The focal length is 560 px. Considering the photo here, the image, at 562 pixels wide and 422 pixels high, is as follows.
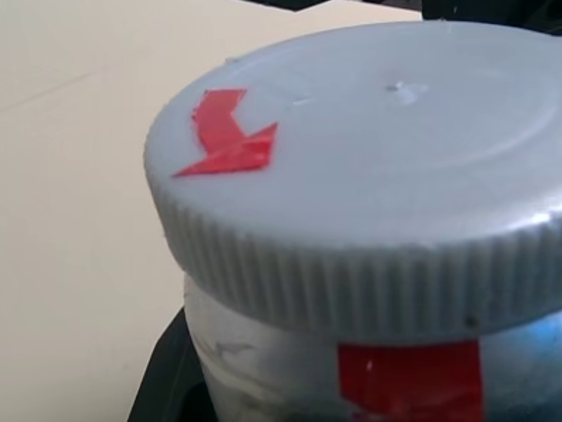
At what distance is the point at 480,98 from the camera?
6.9cm

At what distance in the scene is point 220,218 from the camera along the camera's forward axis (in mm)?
59

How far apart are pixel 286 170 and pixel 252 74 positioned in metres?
0.028

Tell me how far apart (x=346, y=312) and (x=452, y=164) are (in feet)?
0.065

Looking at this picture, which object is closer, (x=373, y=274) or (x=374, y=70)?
(x=373, y=274)

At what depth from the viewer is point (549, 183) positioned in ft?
0.178

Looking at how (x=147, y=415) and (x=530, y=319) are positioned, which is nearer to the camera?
(x=530, y=319)

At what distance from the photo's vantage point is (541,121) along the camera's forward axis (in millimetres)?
63

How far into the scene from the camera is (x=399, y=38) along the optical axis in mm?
88

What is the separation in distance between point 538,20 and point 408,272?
0.319 ft

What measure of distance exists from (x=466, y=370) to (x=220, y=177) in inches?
1.36

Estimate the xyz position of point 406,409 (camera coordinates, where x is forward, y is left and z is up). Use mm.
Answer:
(60, -14, -22)

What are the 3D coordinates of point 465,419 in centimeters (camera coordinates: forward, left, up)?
(6.0, -2.0, -2.3)

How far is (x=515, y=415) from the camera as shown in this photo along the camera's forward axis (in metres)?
0.061

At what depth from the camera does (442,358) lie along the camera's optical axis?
5.9cm

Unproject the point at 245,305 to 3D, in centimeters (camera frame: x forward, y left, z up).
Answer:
(6.2, 0.4, -1.0)

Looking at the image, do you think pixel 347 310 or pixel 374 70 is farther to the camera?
pixel 374 70

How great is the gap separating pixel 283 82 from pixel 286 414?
0.045 metres

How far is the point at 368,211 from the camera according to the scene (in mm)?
55

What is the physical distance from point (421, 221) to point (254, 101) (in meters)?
0.034

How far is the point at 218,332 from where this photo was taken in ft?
0.235
